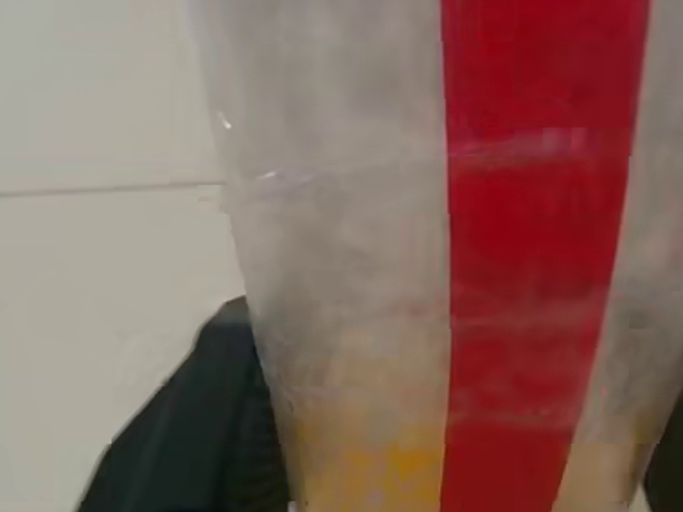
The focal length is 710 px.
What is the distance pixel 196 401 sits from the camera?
0.066 metres

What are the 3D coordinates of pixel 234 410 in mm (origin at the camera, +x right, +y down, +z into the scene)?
(-9, 14, 64)

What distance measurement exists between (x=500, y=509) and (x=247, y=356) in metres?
0.028

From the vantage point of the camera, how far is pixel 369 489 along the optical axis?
6.8cm

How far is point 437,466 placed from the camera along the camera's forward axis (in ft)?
0.211

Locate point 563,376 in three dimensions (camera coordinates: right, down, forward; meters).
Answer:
(0.019, 0.011, 0.061)

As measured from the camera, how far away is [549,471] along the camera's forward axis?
65 millimetres

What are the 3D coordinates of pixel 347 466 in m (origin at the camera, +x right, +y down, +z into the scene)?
(0.001, 0.020, 0.068)

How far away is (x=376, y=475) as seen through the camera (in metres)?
0.067

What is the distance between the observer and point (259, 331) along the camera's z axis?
72mm

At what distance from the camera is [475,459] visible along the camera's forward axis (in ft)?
0.208

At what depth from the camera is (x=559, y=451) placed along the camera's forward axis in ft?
0.210

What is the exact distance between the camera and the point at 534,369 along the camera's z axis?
60 mm

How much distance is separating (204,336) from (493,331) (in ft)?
0.099
